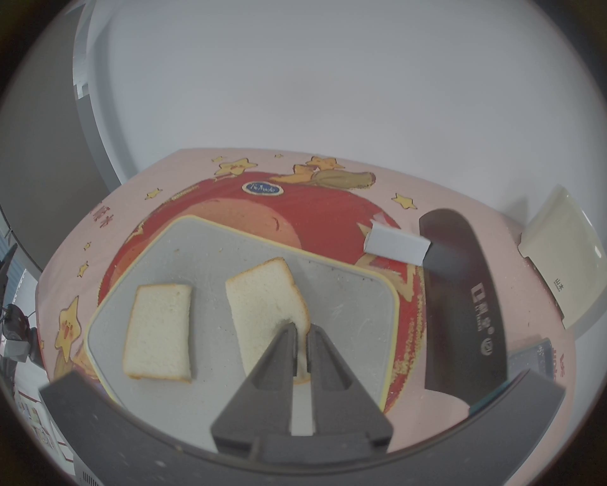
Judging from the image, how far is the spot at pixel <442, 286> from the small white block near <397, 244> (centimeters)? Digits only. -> 5.5
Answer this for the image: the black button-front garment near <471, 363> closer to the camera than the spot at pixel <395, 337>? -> not in this picture
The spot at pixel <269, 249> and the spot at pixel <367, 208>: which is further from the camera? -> spot at pixel <367, 208>
